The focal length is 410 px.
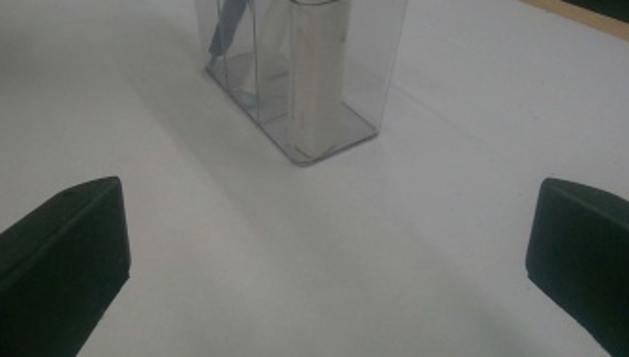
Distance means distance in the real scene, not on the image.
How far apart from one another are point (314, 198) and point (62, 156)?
138mm

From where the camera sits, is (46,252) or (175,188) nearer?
(46,252)

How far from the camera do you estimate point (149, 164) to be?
8.28 inches

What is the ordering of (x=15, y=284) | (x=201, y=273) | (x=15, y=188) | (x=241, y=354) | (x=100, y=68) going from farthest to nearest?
(x=100, y=68)
(x=15, y=188)
(x=201, y=273)
(x=241, y=354)
(x=15, y=284)

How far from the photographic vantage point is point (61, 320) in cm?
6.1

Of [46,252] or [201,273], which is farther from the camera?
[201,273]

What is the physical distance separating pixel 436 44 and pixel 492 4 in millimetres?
113

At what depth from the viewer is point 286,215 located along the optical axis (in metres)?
0.192

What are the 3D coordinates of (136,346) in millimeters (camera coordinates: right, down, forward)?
(-64, 60, 143)

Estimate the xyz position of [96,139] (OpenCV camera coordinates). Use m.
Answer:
(-0.124, -0.022, 0.221)

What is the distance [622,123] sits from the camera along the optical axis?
0.264 m

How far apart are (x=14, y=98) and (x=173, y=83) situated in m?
0.101

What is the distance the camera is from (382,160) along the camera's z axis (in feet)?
0.737

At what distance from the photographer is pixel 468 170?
0.224 metres

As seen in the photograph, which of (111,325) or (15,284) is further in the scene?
(111,325)

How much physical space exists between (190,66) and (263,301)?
7.55 inches

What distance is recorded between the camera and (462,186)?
0.214 m

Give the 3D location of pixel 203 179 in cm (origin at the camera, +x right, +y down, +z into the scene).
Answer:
(-5.7, 0.0, 20.5)

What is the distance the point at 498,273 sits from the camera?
0.584 ft

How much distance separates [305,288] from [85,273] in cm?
10.8

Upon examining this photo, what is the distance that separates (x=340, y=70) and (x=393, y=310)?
0.105 m

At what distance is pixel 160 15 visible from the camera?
344 mm

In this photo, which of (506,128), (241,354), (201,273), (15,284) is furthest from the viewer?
(506,128)
